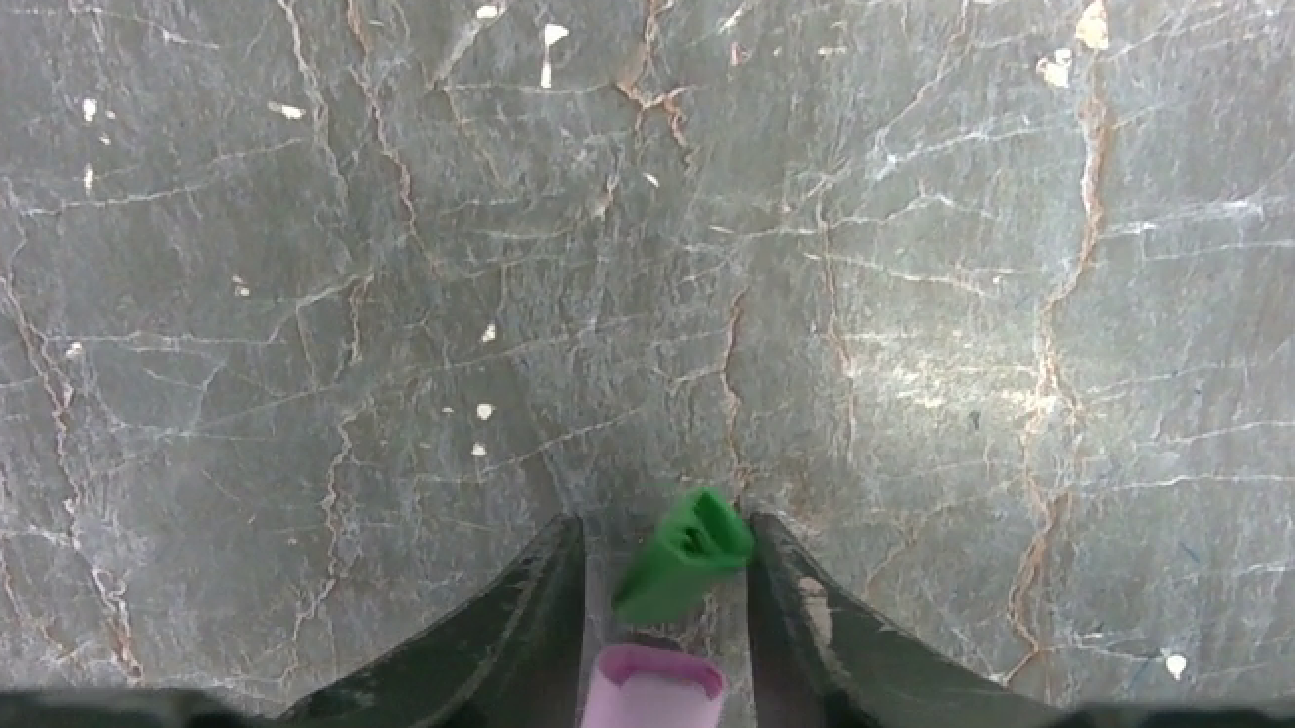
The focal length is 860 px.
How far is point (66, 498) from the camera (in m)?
0.156
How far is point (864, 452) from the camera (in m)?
0.146
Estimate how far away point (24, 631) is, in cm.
16.6
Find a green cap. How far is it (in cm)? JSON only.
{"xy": [701, 547], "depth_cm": 14.6}
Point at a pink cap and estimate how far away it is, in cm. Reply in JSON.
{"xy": [659, 691], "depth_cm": 14.4}
